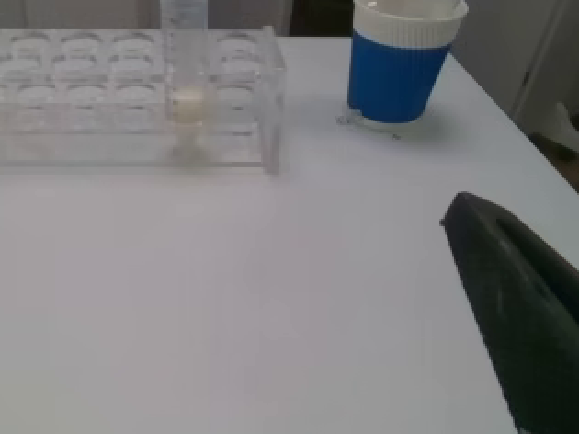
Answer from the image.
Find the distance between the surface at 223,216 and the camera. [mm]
376
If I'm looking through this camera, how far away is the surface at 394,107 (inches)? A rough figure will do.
19
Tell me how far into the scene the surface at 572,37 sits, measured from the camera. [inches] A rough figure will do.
66
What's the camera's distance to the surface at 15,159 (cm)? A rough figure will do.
39
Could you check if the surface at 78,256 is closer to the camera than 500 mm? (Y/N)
Y
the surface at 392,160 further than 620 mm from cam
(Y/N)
N
